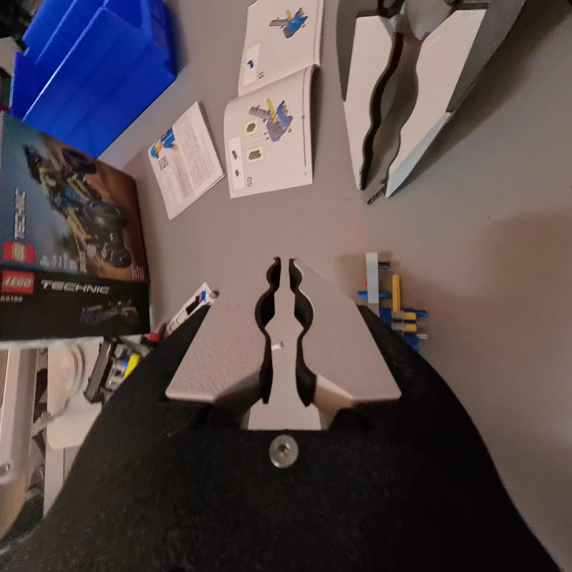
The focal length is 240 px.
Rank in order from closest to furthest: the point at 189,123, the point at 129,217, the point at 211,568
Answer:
the point at 211,568
the point at 189,123
the point at 129,217

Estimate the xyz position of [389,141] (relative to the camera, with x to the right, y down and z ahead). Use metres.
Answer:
(0.089, -0.124, 0.206)

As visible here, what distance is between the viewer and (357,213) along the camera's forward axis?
0.211 meters

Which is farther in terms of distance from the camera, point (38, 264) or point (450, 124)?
point (38, 264)

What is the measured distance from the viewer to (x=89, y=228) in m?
0.289

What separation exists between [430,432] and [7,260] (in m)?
0.333

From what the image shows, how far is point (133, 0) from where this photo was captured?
16.02 inches

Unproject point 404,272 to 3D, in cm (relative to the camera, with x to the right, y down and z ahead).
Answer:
(9.3, -1.1, 18.8)

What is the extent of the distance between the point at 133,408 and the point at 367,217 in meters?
0.203

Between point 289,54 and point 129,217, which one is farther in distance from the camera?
point 129,217

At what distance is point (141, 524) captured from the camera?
0.133 ft

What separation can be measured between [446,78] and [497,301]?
0.455 ft

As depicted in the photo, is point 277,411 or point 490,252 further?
point 277,411

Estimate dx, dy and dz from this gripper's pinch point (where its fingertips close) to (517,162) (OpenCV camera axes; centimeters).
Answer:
(15.8, -7.0, 1.1)

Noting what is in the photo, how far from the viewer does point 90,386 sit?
0.241 meters

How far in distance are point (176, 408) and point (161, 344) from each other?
1.00 inches

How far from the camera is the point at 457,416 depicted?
2.37 inches

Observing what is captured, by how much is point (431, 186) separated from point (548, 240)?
80 millimetres

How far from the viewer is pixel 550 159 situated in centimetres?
15.6

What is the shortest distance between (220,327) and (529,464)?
0.654ft

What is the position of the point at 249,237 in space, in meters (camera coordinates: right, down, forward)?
(-0.041, -0.053, 0.264)

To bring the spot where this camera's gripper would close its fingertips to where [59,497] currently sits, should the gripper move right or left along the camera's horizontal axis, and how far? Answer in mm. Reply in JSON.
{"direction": "left", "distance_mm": 44}

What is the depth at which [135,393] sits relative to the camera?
0.212 ft

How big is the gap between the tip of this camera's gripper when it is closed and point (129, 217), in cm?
30.9

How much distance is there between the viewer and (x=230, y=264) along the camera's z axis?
272 millimetres

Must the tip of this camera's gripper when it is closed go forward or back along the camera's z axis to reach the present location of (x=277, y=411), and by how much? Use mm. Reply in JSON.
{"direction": "forward", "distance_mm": 69}

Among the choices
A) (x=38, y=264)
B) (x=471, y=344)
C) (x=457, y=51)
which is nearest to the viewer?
(x=457, y=51)
